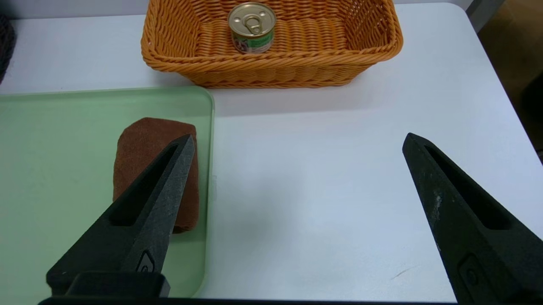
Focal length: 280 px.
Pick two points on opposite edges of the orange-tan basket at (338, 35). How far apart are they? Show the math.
Physical size ≈ 29.3 cm
Opposite edges: (141, 43), (402, 43)
Size in the image = 402 − 141 = 261 px
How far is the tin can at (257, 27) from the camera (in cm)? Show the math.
Physical size ≈ 5.9 cm
Opposite edges: (230, 27), (273, 27)
Size in the image = 273 − 230 = 43 px
Depth = focal length × physical size ÷ size in the image = 280 × 5.9 ÷ 43 = 38.4 cm
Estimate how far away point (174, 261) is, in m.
0.290
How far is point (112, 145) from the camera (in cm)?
35.0
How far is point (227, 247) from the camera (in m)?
0.297
